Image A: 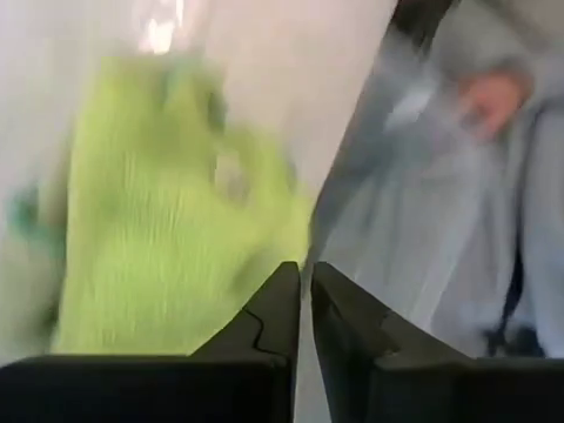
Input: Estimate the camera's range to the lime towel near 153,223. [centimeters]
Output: 20.9cm
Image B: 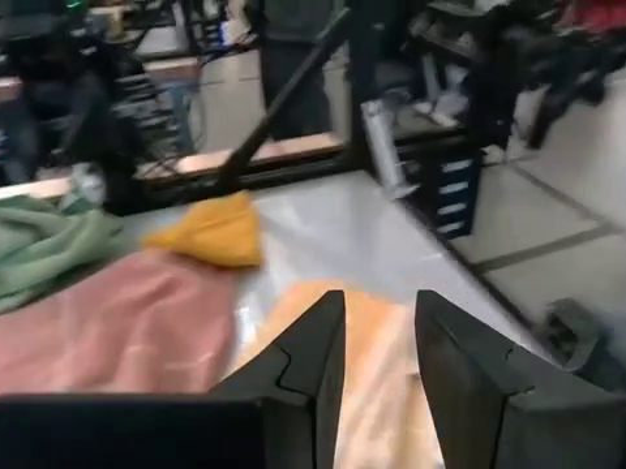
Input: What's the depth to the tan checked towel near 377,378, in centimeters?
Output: 33.5cm
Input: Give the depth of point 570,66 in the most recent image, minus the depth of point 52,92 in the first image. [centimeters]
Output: 28.5cm
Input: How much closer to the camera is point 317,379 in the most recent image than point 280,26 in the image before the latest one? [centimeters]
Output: 23.3cm
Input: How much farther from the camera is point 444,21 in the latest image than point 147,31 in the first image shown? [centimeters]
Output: 52.2cm
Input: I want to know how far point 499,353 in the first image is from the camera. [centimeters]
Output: 46.9cm
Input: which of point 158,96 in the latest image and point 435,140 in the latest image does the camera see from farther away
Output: Point 435,140 in the latest image
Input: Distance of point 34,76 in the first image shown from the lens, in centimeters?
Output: 23.0cm
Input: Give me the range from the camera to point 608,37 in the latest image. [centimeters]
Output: 51.5cm
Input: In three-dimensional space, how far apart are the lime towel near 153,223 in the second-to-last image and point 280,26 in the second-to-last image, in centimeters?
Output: 18.6cm
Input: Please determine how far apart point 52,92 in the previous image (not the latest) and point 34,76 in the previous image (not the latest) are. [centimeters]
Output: 1.3cm
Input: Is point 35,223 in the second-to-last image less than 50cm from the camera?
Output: Yes
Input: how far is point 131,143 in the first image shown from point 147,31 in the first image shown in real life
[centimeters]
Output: 9.8cm
